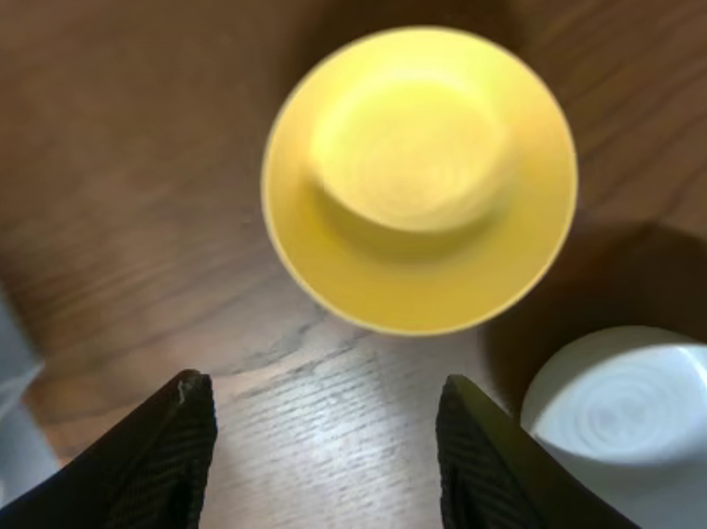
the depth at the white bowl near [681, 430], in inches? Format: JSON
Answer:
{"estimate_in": 10.8}
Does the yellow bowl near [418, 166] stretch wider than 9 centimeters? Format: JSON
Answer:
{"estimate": true}
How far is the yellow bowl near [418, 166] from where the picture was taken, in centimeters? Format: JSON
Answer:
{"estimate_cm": 25.7}
